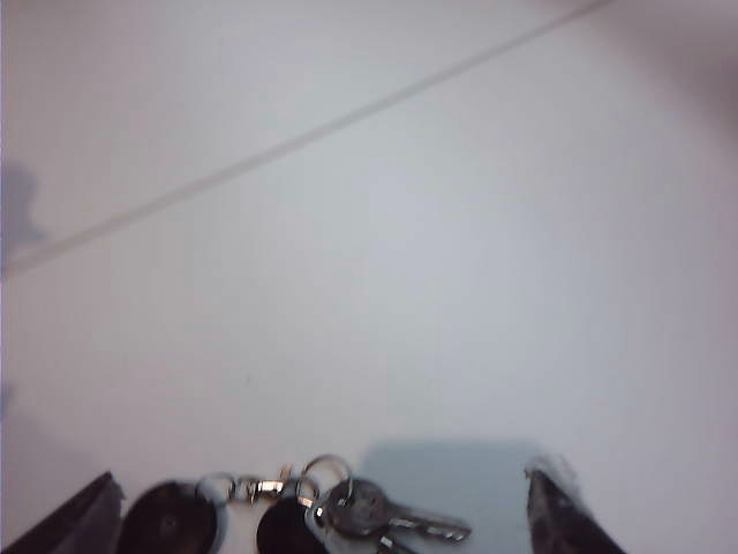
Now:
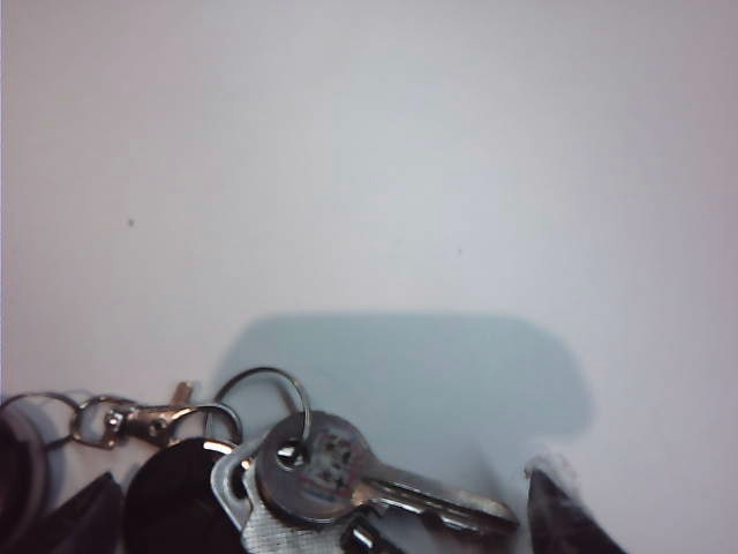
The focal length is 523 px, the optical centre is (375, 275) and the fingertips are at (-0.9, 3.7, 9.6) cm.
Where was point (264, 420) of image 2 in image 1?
[328, 485]
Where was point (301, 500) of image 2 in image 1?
[352, 523]
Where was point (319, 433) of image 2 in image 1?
[358, 490]
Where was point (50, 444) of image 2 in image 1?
[219, 504]
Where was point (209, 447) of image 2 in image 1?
[300, 501]
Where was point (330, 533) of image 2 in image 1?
[370, 540]
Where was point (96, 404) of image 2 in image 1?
[241, 480]
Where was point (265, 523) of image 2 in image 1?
[335, 537]
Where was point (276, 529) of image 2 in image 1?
[341, 540]
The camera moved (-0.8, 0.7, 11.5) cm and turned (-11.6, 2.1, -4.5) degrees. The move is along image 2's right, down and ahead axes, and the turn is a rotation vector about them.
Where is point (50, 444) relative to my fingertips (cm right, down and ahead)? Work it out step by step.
In image 1: (219, 504)
Lens distortion: small
Without the rotation = (219, 504) rotated by (11.6, -2.1, 4.5) degrees = (196, 376)
Parallax in x = 196 - 50 = 146 px
Pixels from centre = 196 - 375 = -179 px
Depth = (focal length × move right - pixels from centre × move ahead) / parallax = (523 × (-0.8) - (-179) × 11.5) / 146 = (-418.4 - (-2058.5)) / 146 = 1640.1 / 146 = 11.2 cm
Right of the camera = (x - centre x) × depth / focal length = (50 - 375) × 11.2 / 523 = -7.0 cm
Down from the camera = (y - centre y) × depth / focal length = (444 - 275) × 11.2 / 523 = 3.6 cm
Offset = (right, down, depth) - fingertips = (-7.0, 3.6, 11.2) - (-0.9, 3.7, 9.6) = (-6.1, -0.1, 1.6) cm
Would closing now pinch that exact spot? no
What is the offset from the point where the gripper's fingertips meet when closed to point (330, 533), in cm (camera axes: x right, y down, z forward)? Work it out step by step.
In image 1: (370, 540)
Lens distortion: small
Without the rotation = (370, 540) rotated by (11.6, -2.1, 4.5) degrees = (337, 416)
Parallax in y = 416 - 533 = -117 px
Pixels from centre = 416 - 275 = 141 px
Depth = (focal length × move down - pixels from centre × move ahead) / parallax = (523 × 0.7 - 141 × 11.5) / (-117) = (366.1 - 1621.5) / (-117) = -1255.4 / (-117) = 10.7 cm
Right of the camera = (x - centre x) × depth / focal length = (330 - 375) × 10.7 / 523 = -0.9 cm
Down from the camera = (y - centre y) × depth / focal length = (533 - 275) × 10.7 / 523 = 5.3 cm
Offset = (right, down, depth) - fingertips = (-0.9, 5.3, 10.7) - (-0.9, 3.7, 9.6) = (0.0, 1.6, 1.1) cm
Would closing now pinch that exact spot? no
